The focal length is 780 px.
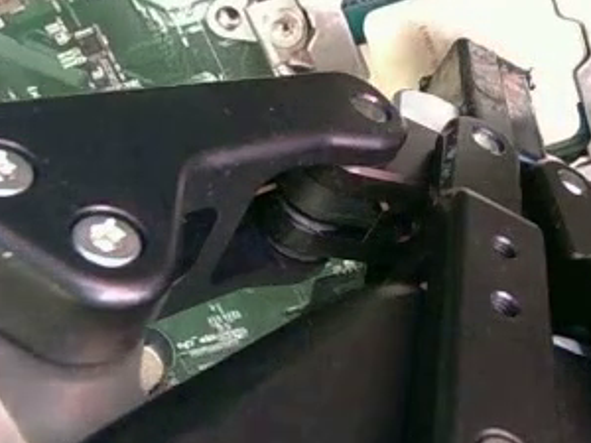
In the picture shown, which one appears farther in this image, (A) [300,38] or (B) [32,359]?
(A) [300,38]

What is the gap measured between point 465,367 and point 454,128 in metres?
0.057

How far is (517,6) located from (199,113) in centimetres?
9.0

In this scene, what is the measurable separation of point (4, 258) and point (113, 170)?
0.015m

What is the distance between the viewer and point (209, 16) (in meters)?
0.175

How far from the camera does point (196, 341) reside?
22.8 centimetres

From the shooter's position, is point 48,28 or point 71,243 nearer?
point 71,243

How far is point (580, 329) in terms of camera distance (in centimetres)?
9.5

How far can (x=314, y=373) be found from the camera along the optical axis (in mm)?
75

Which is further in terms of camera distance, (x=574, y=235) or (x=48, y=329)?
(x=574, y=235)

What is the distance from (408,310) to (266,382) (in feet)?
0.070

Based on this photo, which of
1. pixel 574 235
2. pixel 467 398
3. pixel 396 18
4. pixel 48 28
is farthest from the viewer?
pixel 48 28

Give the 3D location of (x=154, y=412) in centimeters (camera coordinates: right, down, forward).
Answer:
(-1.1, 1.5, 6.7)

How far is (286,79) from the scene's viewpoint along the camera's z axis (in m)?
0.109

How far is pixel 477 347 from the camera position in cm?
7.5

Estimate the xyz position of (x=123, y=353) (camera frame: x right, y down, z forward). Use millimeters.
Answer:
(-15, 12, 76)

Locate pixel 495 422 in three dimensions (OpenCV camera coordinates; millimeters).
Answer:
(17, 17, 68)

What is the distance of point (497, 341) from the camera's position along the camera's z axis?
0.077m

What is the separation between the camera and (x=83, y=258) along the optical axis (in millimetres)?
71

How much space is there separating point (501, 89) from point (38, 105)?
0.089 meters

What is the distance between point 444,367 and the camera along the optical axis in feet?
0.236

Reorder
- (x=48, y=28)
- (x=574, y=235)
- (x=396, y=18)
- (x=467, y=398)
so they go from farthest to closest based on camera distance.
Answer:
(x=48, y=28)
(x=396, y=18)
(x=574, y=235)
(x=467, y=398)

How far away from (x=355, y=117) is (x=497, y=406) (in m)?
0.051
